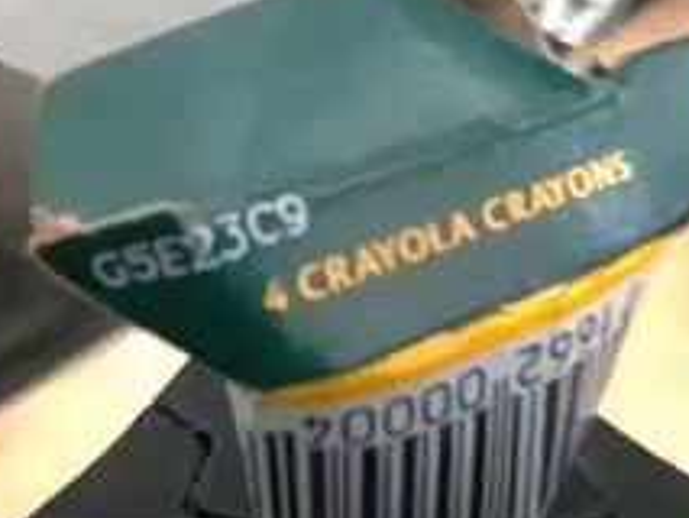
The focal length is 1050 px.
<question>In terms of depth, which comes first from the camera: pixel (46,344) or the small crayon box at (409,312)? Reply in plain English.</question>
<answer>Should be the small crayon box at (409,312).</answer>
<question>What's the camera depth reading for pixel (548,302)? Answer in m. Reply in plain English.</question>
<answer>Close to 0.059 m.</answer>
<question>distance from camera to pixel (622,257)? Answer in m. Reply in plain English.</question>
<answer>About 0.060 m from the camera.</answer>
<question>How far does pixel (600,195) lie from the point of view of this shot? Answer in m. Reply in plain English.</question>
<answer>It's 0.059 m away.</answer>
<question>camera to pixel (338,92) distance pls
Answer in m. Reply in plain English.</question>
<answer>Around 0.059 m.</answer>
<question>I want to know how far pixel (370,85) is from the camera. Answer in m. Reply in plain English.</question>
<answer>0.059 m or so.</answer>
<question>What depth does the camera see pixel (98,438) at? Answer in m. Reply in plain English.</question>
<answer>0.249 m, roughly.</answer>
